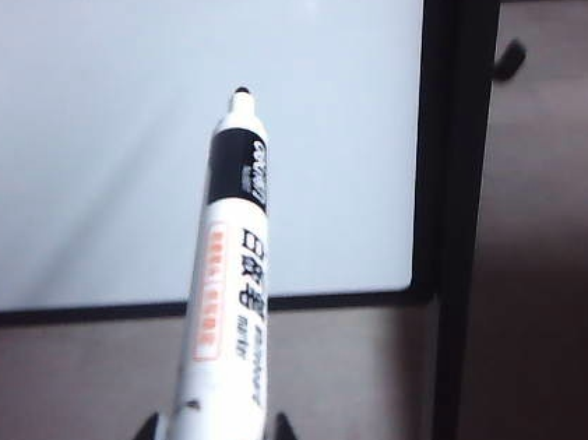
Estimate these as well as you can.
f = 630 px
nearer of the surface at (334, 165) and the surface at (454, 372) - The surface at (334, 165)
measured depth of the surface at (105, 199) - 41.4 centimeters
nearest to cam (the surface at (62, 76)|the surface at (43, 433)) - The surface at (62, 76)
